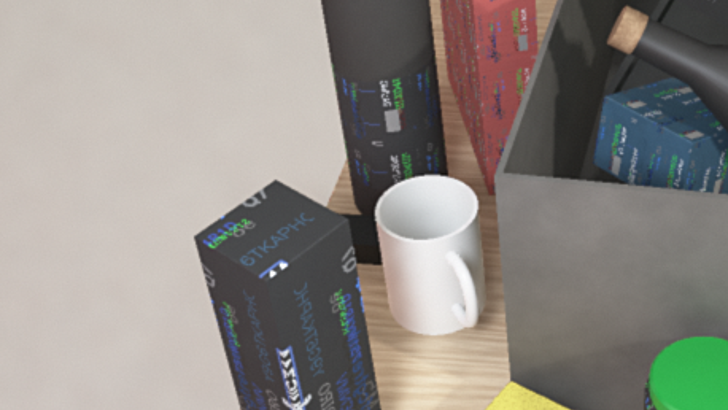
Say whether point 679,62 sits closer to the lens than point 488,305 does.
Yep.

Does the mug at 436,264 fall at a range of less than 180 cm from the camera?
Yep.

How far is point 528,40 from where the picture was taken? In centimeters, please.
107.3 cm.

